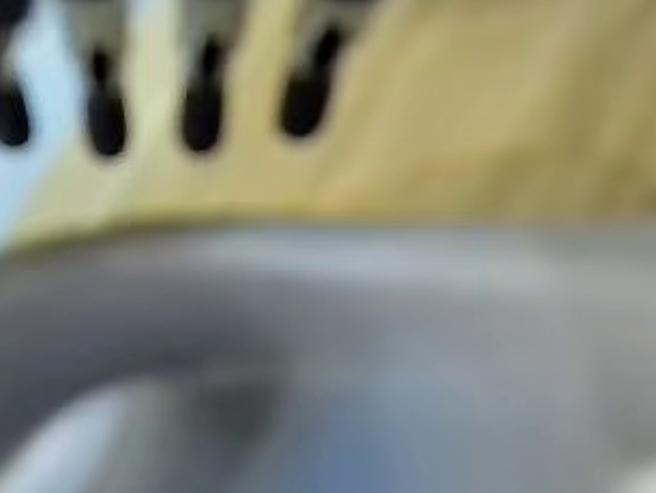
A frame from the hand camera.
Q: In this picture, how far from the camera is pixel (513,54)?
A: 316 mm
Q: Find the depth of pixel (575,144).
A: 293 mm
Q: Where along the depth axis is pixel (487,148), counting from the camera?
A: 306 mm
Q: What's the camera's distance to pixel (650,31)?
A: 301 mm
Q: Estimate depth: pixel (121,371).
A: 166 mm
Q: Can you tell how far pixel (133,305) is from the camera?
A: 152 mm
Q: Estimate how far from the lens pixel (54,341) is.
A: 145 mm
